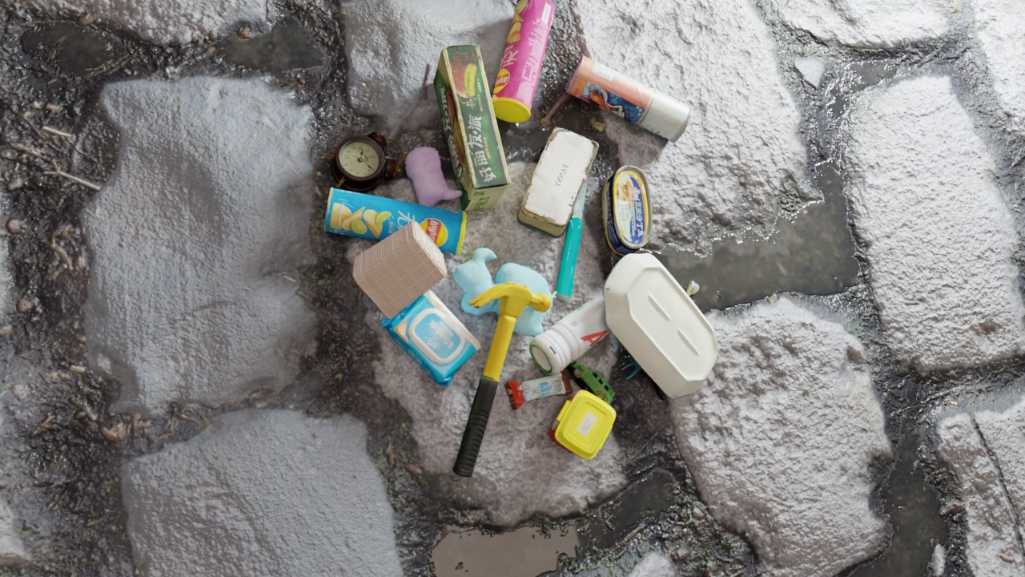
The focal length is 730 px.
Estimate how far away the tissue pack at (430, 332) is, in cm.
112.2
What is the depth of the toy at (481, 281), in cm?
117.0
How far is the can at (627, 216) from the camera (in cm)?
125.0
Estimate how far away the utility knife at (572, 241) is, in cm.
123.4
